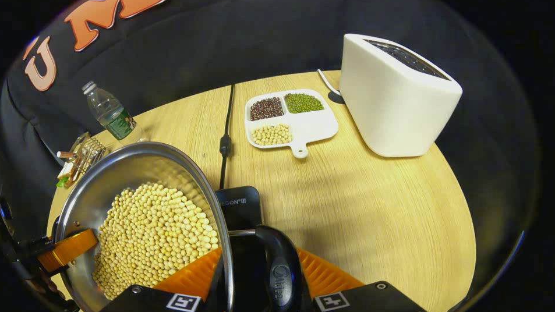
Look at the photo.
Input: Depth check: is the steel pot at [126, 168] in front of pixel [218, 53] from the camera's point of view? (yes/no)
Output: Yes
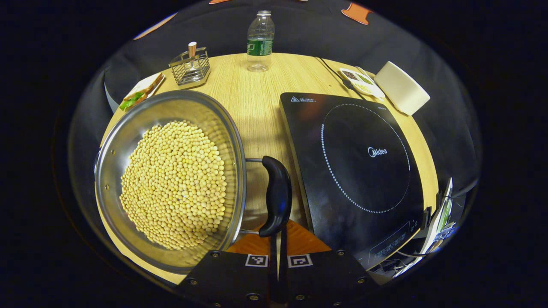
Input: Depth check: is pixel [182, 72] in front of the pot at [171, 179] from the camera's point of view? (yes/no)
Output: No
